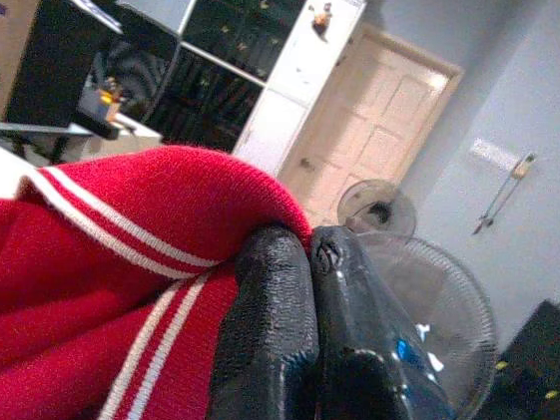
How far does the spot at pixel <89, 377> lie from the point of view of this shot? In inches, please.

3.6 inches

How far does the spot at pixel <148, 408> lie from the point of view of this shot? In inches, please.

3.3 inches

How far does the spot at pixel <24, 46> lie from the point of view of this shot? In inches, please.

33.5 inches

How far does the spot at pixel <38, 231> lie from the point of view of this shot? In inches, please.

4.0 inches

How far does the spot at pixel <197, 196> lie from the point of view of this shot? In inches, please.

3.7 inches

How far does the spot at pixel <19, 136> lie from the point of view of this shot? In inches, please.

36.1 inches

